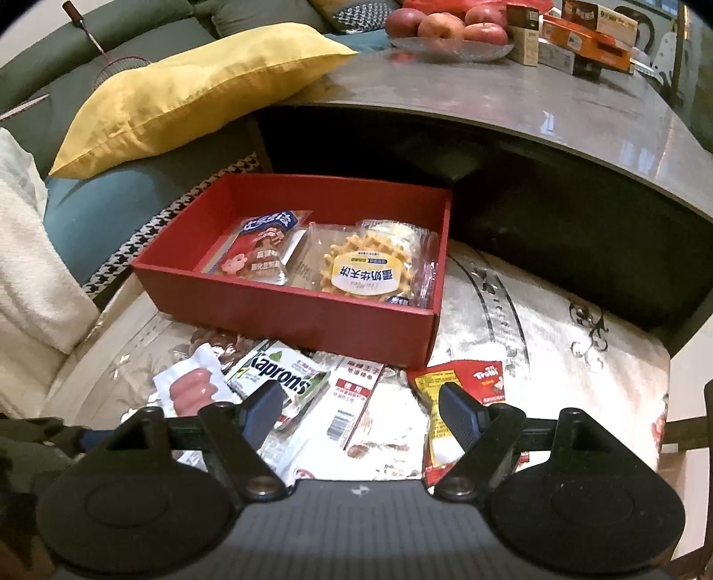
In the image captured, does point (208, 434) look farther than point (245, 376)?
No

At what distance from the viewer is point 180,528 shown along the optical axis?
40 mm

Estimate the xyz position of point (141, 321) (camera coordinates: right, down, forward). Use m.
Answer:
(-0.253, 0.013, 0.327)

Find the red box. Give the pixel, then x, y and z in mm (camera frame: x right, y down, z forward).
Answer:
[285,308], at (-55, -2, 247)

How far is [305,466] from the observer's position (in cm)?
19.1

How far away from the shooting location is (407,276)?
0.863 feet

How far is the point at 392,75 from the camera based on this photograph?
1.206ft

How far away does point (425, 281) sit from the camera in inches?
10.70

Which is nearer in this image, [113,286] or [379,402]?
[379,402]

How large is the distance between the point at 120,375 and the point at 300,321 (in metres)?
0.222

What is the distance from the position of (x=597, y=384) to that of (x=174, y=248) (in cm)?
44.1

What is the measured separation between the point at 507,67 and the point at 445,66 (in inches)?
4.73

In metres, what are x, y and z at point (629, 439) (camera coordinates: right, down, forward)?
(0.228, 0.108, 0.196)

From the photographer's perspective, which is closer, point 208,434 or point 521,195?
point 208,434

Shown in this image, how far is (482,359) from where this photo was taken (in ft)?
0.879

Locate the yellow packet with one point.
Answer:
[464, 379]

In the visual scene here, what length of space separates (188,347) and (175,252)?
0.106m

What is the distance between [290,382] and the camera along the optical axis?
0.786 feet

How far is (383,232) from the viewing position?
0.304m
